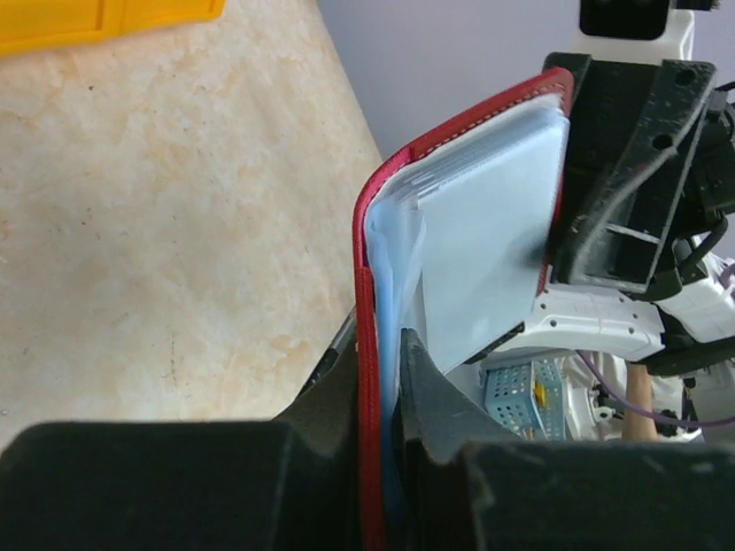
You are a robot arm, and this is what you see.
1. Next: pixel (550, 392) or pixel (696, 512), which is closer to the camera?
pixel (696, 512)
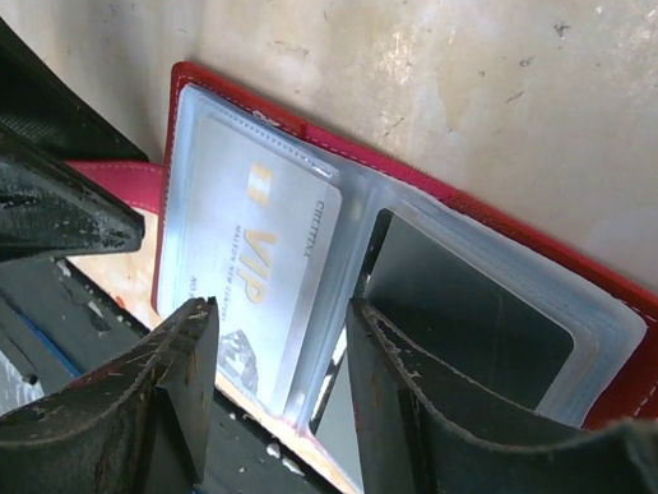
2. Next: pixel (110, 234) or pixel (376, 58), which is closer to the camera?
pixel (376, 58)
